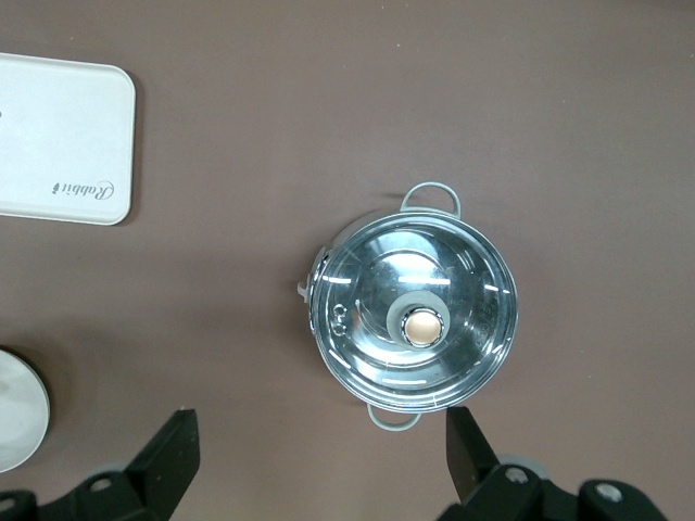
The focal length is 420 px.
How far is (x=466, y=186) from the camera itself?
24.16 inches

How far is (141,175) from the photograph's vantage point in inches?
23.87

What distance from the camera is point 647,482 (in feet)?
2.21

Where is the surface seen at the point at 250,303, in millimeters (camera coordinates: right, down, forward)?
(-150, 62, 630)

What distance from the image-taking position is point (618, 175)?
614 mm

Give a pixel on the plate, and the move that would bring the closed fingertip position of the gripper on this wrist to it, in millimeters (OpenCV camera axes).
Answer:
[16, 418], offset (-500, 180, 474)

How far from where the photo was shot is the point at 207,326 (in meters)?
0.63

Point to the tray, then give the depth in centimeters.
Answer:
[60,137], 59.5 centimeters

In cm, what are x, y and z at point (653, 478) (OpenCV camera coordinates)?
(48.8, 34.8, 67.1)

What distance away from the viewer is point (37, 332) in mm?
631

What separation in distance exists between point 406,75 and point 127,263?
0.49 meters

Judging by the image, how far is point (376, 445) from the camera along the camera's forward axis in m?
0.66

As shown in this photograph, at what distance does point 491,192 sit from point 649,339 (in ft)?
1.12

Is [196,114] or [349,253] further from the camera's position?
[196,114]

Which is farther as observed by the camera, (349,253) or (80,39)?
(80,39)

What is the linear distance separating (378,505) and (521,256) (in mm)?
455

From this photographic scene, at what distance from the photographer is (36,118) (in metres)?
0.59

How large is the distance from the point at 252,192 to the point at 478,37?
15.35 inches

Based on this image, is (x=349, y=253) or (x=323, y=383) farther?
(x=323, y=383)
